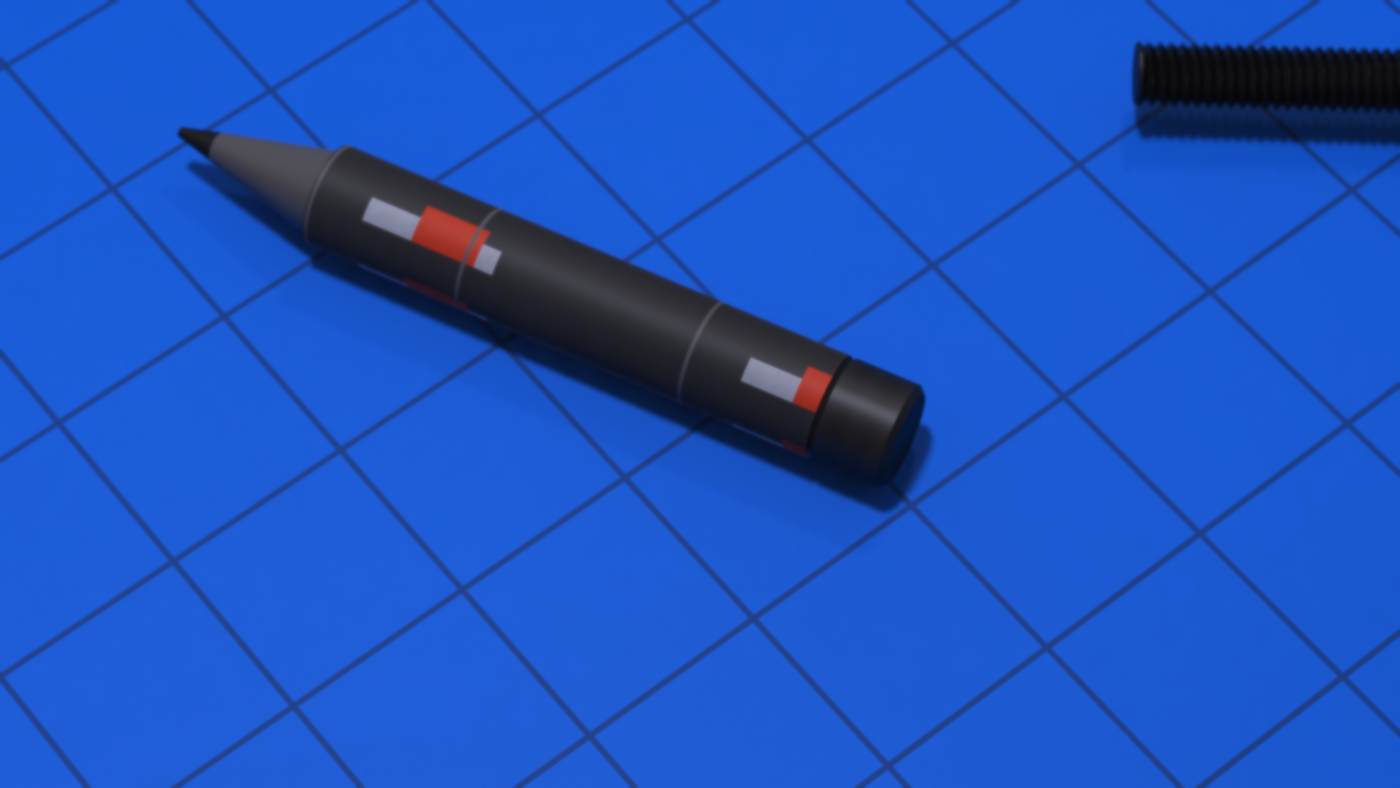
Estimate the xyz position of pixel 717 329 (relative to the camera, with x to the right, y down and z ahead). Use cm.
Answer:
(0.2, -0.9, 51.6)

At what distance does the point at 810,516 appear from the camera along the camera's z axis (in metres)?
0.519

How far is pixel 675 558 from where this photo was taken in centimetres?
51.5

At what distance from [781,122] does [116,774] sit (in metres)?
0.142

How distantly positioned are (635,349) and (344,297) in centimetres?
4.8

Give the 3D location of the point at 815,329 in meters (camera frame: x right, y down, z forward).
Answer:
(0.017, -0.009, 0.535)

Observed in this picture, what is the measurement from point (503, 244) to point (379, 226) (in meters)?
0.019

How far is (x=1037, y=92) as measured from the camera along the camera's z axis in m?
0.557

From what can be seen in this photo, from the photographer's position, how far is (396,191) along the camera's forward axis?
528mm

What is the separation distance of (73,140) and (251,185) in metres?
0.033

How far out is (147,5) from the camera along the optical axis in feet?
1.852

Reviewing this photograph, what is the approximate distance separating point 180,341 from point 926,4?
126mm

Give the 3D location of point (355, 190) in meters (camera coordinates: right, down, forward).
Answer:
(-0.050, -0.029, 0.528)

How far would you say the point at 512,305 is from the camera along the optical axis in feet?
1.716

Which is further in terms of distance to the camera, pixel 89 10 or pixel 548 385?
pixel 89 10

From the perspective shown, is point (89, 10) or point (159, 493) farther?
point (89, 10)

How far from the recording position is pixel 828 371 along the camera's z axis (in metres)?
0.513

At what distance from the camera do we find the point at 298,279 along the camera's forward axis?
0.539m

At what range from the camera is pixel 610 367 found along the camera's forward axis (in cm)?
52.2
